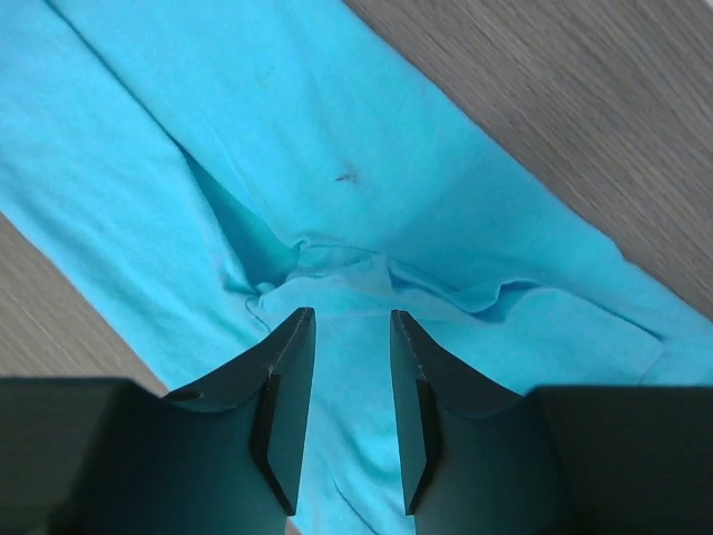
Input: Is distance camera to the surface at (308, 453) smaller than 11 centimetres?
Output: No
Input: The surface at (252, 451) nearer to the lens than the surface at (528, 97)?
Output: Yes
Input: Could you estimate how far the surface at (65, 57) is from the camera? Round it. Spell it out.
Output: Twenty-four centimetres
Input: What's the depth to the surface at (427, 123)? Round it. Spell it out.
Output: Twenty-two centimetres
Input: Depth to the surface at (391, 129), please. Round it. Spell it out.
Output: Twenty-two centimetres
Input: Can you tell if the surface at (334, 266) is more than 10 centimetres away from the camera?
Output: Yes
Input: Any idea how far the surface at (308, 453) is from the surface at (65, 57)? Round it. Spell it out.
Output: Twenty-six centimetres
